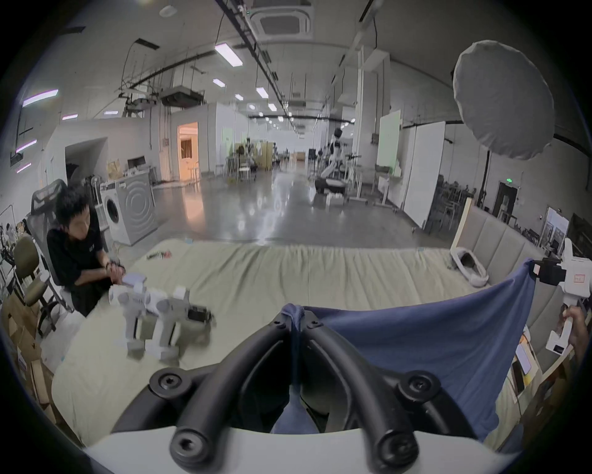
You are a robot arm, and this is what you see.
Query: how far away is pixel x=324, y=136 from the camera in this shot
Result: 5.85 meters.
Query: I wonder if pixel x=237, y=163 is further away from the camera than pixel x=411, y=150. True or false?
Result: True.
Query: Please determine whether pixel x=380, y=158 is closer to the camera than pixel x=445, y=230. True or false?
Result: False.
